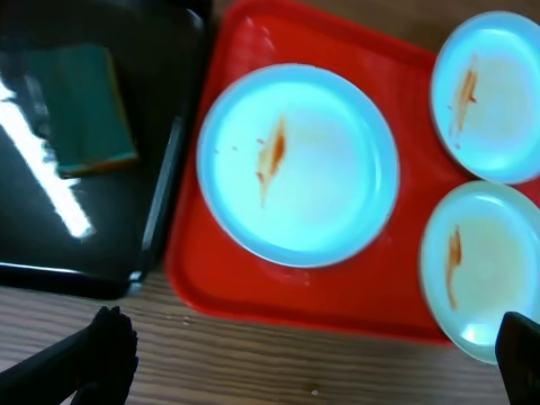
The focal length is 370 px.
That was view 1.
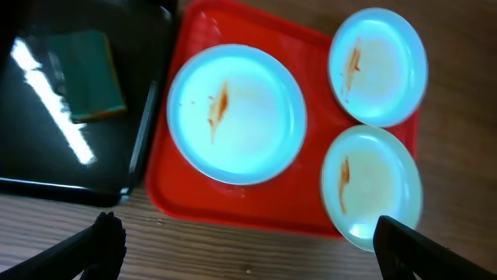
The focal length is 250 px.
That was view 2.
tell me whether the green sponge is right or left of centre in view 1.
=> Left.
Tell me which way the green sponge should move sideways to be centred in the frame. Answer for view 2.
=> Right.
